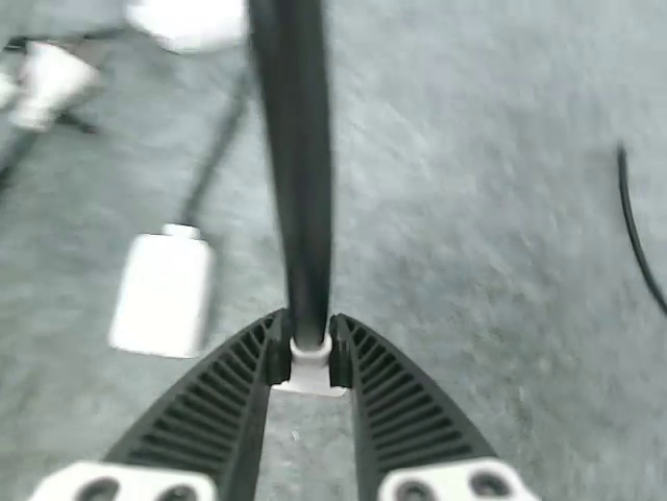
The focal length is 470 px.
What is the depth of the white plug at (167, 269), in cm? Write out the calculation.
Real span ≈ 6.1 cm
Edge pixels: (153, 354), (175, 224)
Apparent span = √((175 − 153)² + (354 − 224)²) = 132 px
Distance from the camera = focal length × real span ÷ apparent span = 470 × 6.1 ÷ 132 = 21.7 cm
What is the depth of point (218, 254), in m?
0.225
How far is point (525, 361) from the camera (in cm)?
21.9
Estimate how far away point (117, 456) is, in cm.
7.8
